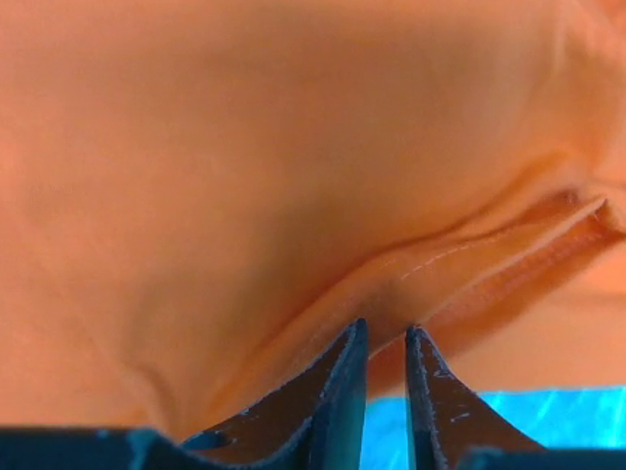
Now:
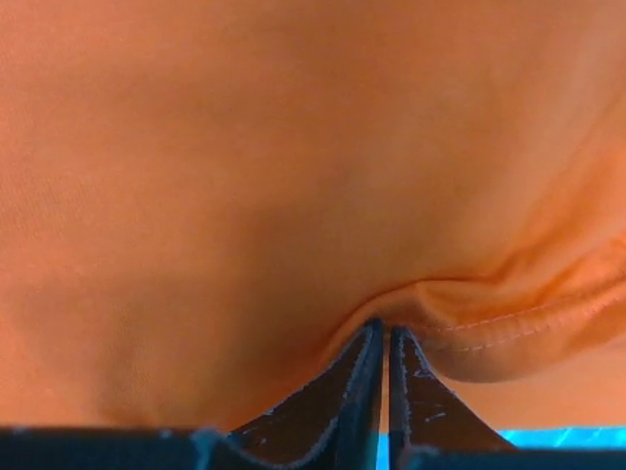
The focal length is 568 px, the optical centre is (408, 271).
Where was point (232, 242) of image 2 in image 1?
[229, 219]
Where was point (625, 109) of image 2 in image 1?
[551, 90]
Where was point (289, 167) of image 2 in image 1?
[272, 153]
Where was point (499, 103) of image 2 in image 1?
[441, 90]
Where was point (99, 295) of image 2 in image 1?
[123, 269]
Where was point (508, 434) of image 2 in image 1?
[492, 397]
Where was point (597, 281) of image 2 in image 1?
[551, 243]
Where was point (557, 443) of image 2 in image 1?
[541, 407]
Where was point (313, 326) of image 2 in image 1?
[303, 292]
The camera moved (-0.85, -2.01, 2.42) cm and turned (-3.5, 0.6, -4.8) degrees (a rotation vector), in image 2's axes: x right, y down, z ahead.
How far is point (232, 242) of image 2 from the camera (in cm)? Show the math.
Match in image 1: (229, 219)
Lens distortion: small
Corrected for the turn = (229, 219) rotated by (3.5, -0.6, 4.8) degrees = (227, 168)
Parallax in y = 168 − 242 = -74 px
Pixels from centre = 168 − 271 = -103 px
Depth = (focal length × move down − pixels from centre × move ahead) / parallax = (568 × (-2.01) − (-103) × 2.42) / (-74) = (-1141.68 − (-249.26)) / (-74) = -892.42 / (-74) = 12.1 cm
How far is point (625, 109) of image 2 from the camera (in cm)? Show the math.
Match in image 1: (551, 90)
Lens distortion: small
Corrected for the turn = (551, 90) rotated by (3.5, -0.6, 4.8) degrees = (564, 64)
Parallax in x = 564 − 625 = -61 px
Pixels from centre = 564 − 408 = 156 px
Depth = (focal length × move right − pixels from centre × move ahead) / parallax = (568 × (-0.85) − 156 × 2.42) / (-61) = (-482.8 − 377.52) / (-61) = -860.32 / (-61) = 14.1 cm
